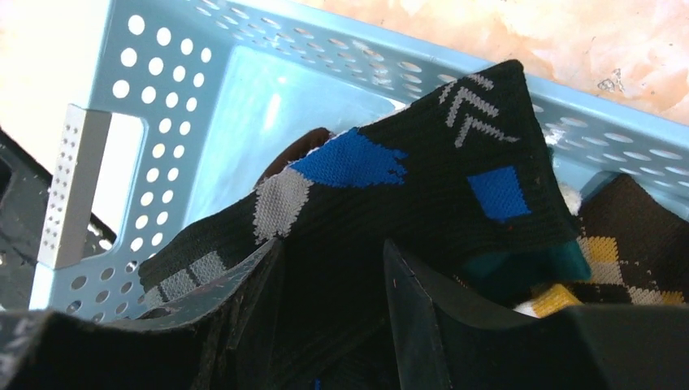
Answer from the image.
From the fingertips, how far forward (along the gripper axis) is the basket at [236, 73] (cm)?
Approximately 11.9 cm.

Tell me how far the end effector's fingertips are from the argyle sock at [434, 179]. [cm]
Approximately 5.1 cm.

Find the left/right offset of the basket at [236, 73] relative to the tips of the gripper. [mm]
63 mm left.

